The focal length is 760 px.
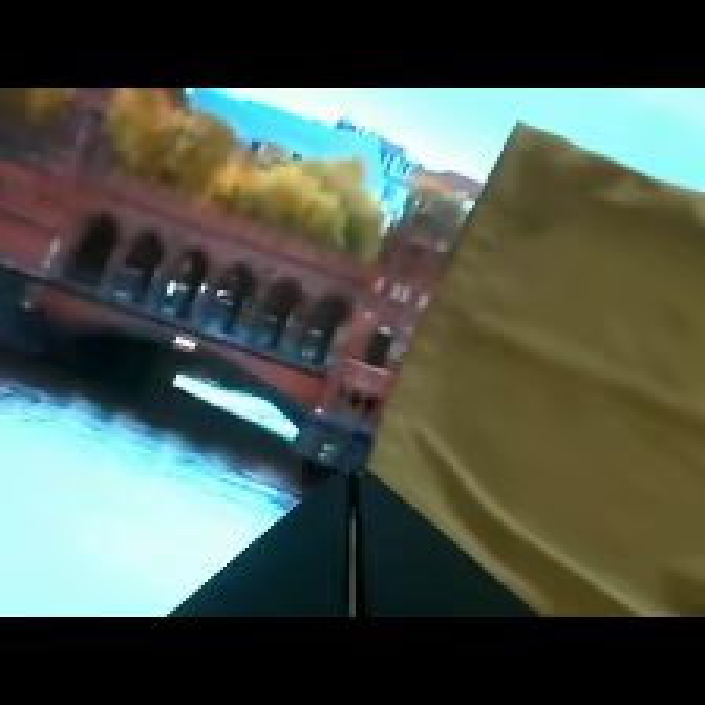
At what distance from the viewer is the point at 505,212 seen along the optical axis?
1.406 ft

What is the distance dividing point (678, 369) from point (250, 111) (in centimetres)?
28.0

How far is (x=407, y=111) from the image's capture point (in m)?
0.429

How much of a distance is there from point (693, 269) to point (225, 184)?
265mm

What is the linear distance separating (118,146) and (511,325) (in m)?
0.248

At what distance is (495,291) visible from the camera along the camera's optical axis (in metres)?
0.423

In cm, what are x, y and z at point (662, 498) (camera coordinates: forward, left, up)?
(41.0, -18.1, -7.2)

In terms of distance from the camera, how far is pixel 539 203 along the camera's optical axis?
42.8 cm

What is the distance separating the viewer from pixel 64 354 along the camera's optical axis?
1.437ft

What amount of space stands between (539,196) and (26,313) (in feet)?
0.990

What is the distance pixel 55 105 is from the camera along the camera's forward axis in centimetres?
44.0

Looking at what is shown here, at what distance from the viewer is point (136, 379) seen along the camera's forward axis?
1.430 ft

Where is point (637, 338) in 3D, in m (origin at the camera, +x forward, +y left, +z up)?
(0.413, -0.169, 0.015)

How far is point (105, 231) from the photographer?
437mm

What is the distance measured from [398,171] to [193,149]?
11.9 cm

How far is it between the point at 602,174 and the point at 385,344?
0.500ft

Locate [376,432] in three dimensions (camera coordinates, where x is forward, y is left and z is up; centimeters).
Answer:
(42.0, -2.6, -3.7)

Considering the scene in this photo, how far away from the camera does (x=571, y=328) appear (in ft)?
1.365
